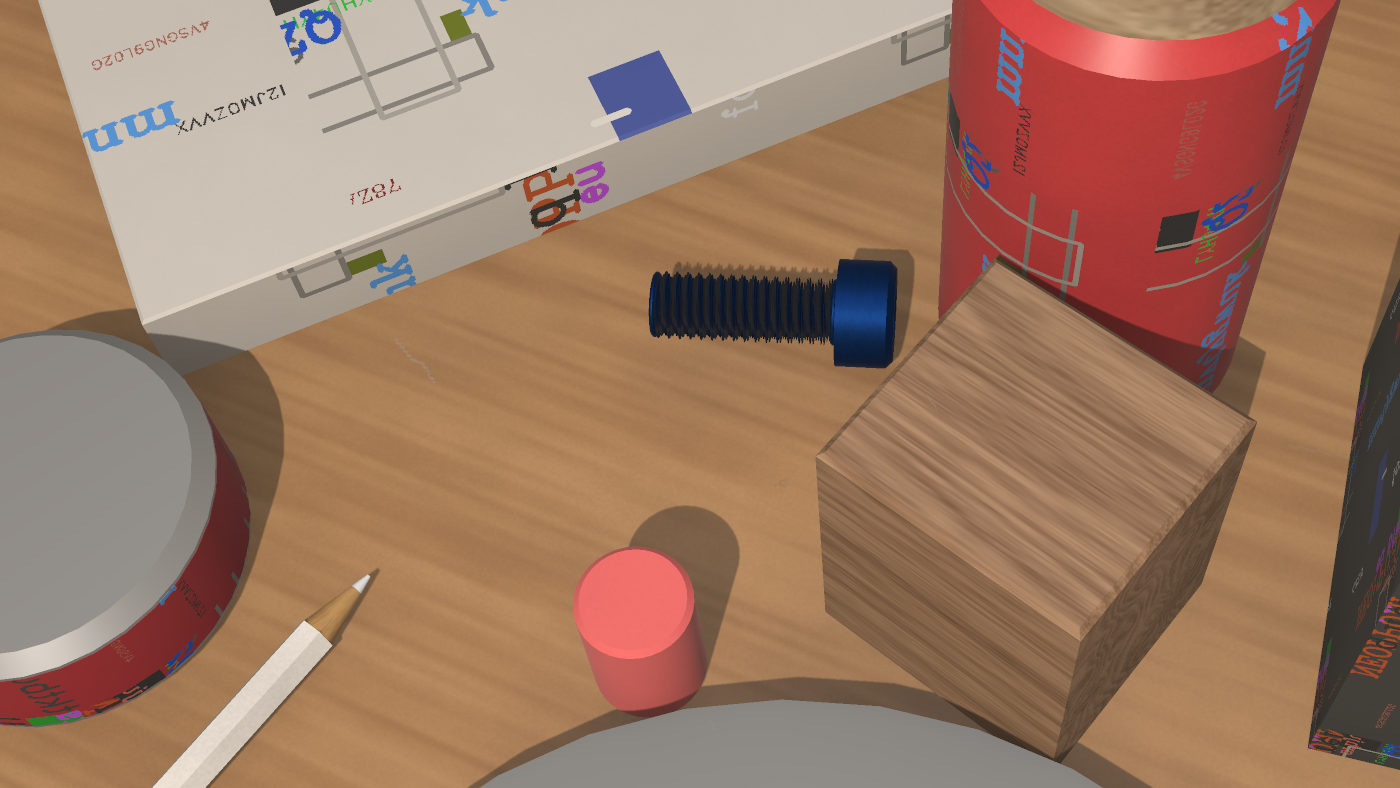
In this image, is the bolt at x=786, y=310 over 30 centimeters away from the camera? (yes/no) Yes.
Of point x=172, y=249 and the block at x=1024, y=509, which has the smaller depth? Pretty sure it's the block at x=1024, y=509.
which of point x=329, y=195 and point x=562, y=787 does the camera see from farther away Looks like point x=329, y=195.
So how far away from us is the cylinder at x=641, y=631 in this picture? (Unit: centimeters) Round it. About 39 centimeters from the camera.
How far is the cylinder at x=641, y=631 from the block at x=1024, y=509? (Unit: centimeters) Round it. I'd say 8 centimeters.
